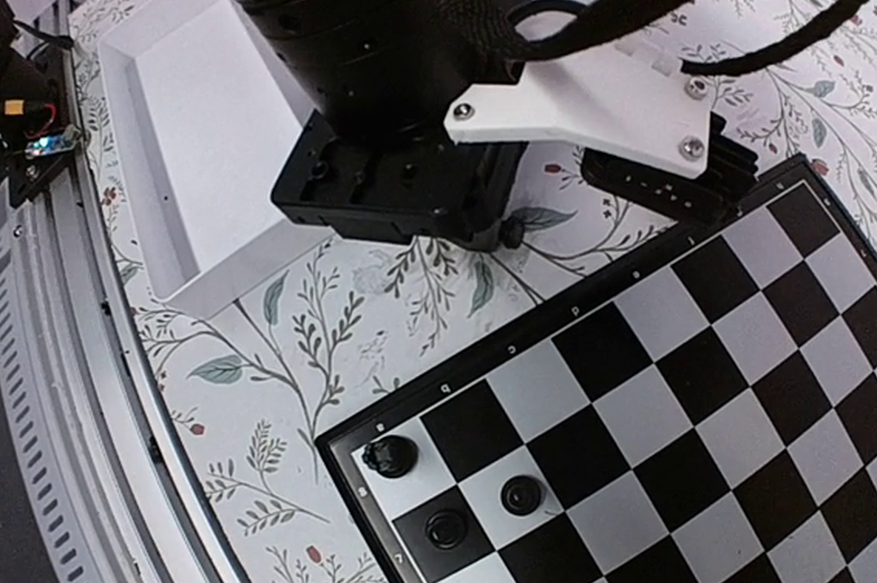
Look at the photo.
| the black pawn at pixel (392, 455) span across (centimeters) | 2.2 |
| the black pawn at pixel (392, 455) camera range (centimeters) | 20.6 |
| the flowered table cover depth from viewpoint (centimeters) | 24.5 |
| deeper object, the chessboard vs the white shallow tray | white shallow tray |
